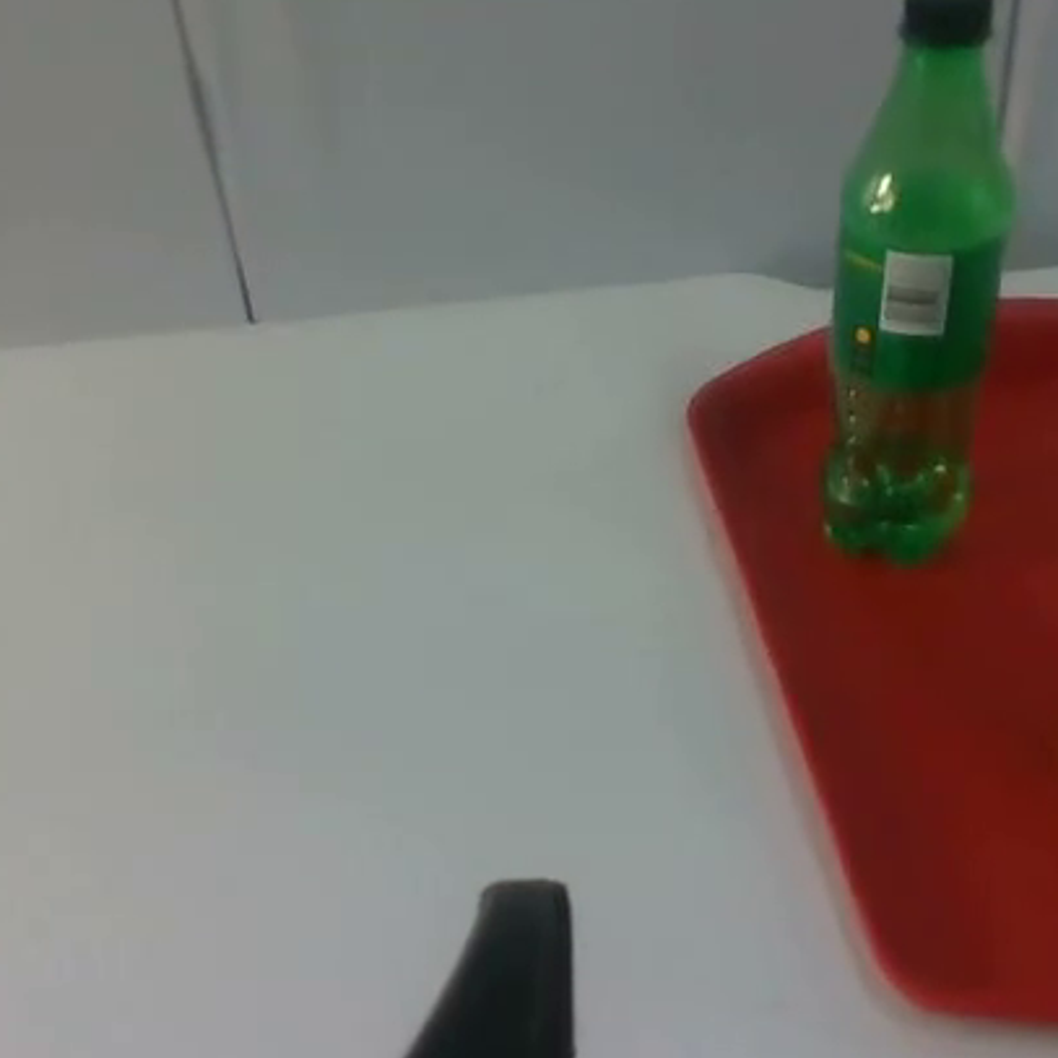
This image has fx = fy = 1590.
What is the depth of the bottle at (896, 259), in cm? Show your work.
Real span ≈ 5.8 cm
Edge pixels: (837, 251), (999, 274)
Span in the image = √((999 - 837)² + (274 - 251)²) = 164 px
Depth = focal length · real span / span in the image = 1590 · 5.8 / 164 = 56.2 cm
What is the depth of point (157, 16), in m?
0.733
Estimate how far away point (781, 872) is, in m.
0.552
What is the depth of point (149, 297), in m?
0.833
